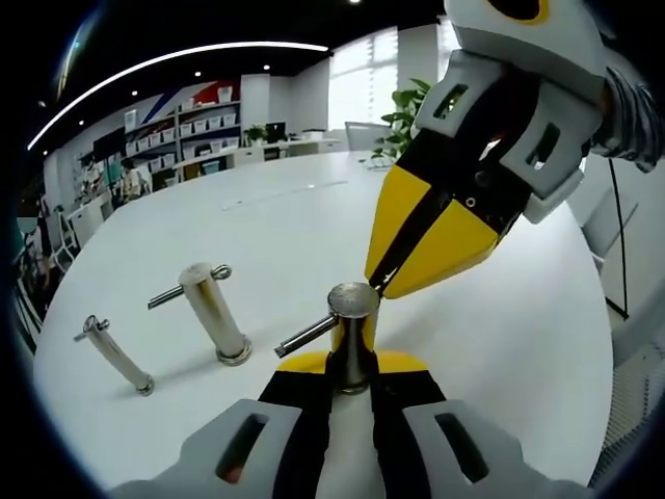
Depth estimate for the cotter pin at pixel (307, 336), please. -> 71mm, roughly.
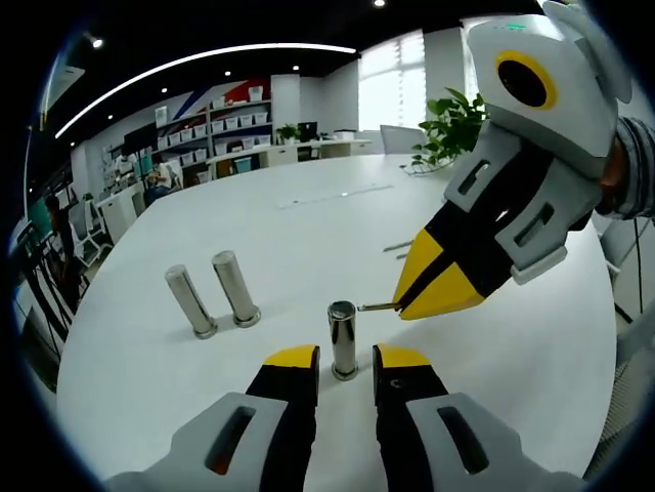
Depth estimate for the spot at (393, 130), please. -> 1259mm, roughly.
